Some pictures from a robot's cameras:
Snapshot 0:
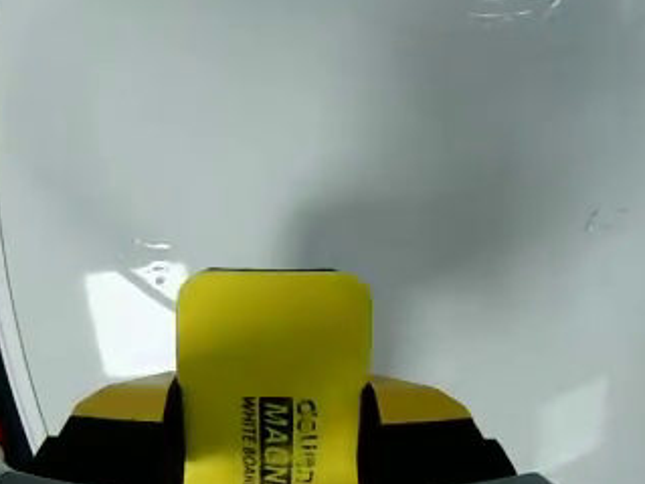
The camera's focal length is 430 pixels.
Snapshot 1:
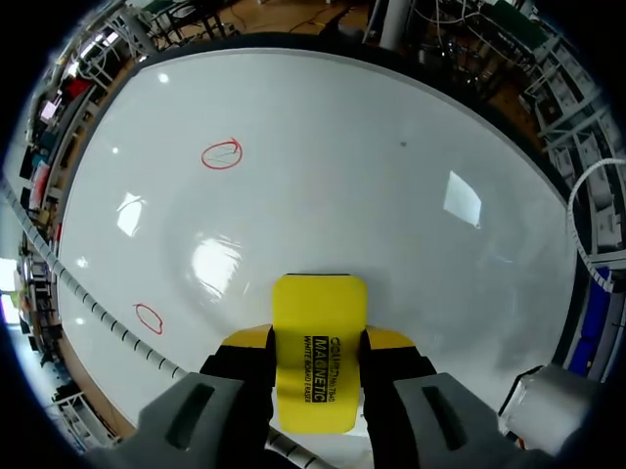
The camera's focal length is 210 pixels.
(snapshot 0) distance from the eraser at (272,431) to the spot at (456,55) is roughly 0.20 meters
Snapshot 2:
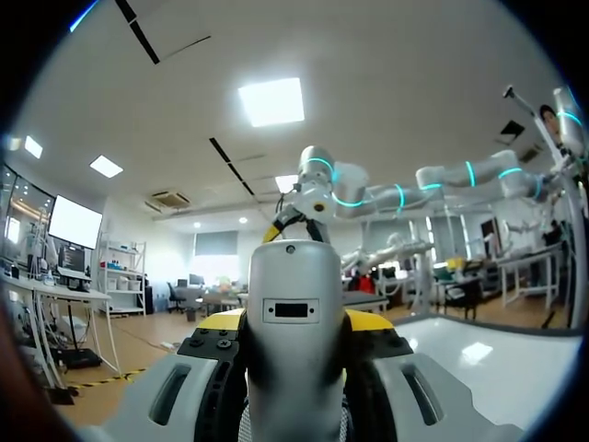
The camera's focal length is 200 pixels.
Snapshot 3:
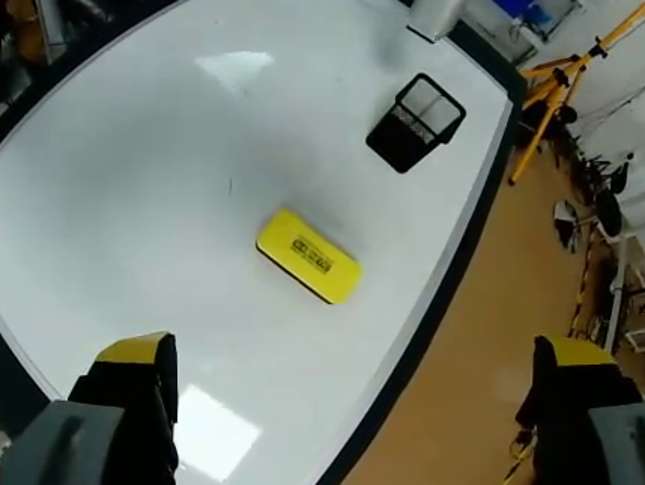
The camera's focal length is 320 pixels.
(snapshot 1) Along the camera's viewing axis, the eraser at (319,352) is 0.09 meters out.
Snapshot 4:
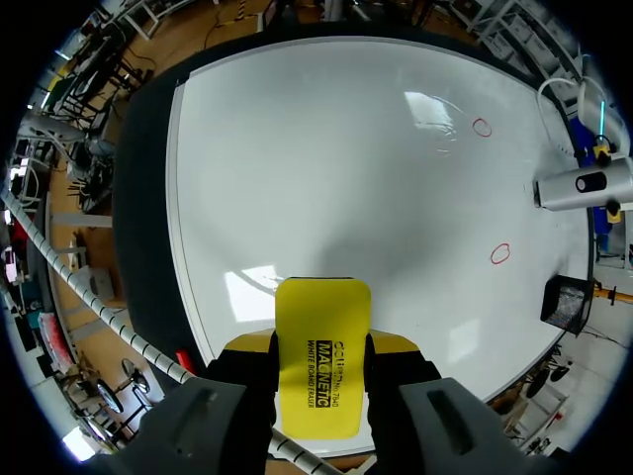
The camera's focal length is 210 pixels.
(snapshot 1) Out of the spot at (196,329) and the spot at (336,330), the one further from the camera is the spot at (196,329).
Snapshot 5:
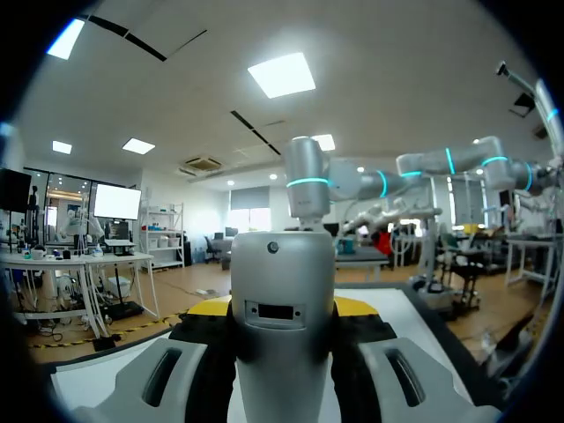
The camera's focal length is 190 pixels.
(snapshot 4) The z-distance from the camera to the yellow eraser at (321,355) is 0.09 meters.
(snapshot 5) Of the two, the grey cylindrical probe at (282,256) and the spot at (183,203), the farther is the spot at (183,203).
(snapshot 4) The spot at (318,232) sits 0.18 meters from the camera.
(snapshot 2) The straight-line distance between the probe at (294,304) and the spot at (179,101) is 2.29 meters.
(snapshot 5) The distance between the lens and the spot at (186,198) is 4.91 meters.
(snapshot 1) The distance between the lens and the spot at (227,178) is 0.14 meters.
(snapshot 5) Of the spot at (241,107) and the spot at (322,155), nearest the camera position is the spot at (322,155).
